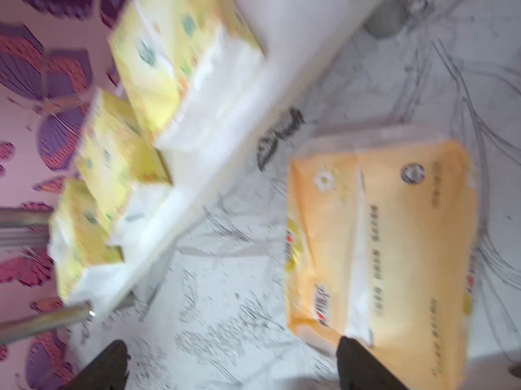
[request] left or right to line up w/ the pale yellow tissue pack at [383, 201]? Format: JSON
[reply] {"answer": "right"}
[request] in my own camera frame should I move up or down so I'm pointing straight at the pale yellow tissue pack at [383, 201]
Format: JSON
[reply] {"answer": "up"}
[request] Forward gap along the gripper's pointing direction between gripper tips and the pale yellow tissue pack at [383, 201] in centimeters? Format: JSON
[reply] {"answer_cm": 7.0}
